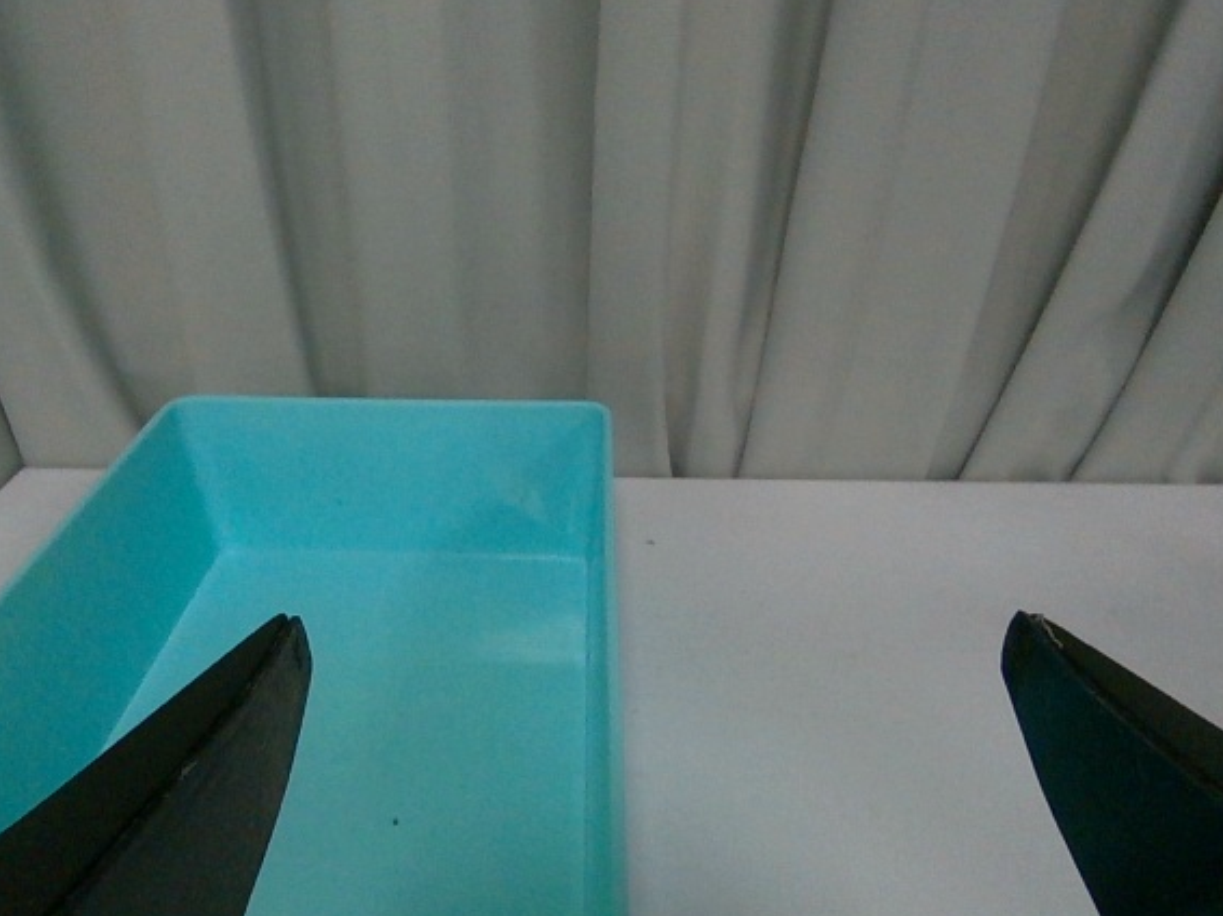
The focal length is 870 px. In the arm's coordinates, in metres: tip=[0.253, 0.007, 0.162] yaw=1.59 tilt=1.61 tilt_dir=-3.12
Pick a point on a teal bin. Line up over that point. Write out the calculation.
Teal bin: at (433, 536)
Spot straight below the gripper: below the image
Error right in the image ≈ -0.080 m
Error up in the image ≈ 0.336 m
Image right, in the arm's axes = (cos(yaw), sin(yaw)) = (cos(1.59), sin(1.59)) = (-0.019, 1.000)
Image up, in the arm's axes = (-sin(yaw), cos(yaw)) = (-1.000, -0.019)
Move = error right * image right + error up * image up = -0.080 * (-0.019, 1.000) + 0.336 * (-1.000, -0.019) = (-0.334, -0.086) m
Target = tip + move = (0.253, 0.007) + (-0.334, -0.086) = (-0.081, -0.079) m
Length of the move = sqrt((-0.334)^2 + (-0.086)^2) = 0.345 m
Lined up before moving (within 0.02 m)? 0.345 >= 0.02, so no
